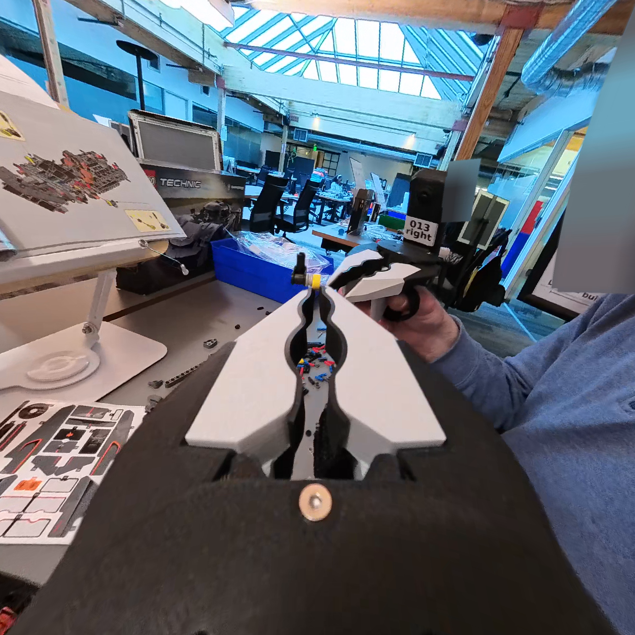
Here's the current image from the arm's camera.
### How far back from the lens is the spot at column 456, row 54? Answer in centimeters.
456.6 centimetres.

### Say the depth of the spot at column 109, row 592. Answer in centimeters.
3.9 centimetres.

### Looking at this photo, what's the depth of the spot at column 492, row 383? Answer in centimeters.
34.8 centimetres.

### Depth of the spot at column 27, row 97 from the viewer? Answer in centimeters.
32.7 centimetres.

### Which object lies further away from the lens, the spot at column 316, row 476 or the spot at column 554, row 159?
The spot at column 554, row 159.

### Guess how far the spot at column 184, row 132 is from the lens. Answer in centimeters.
83.4 centimetres.

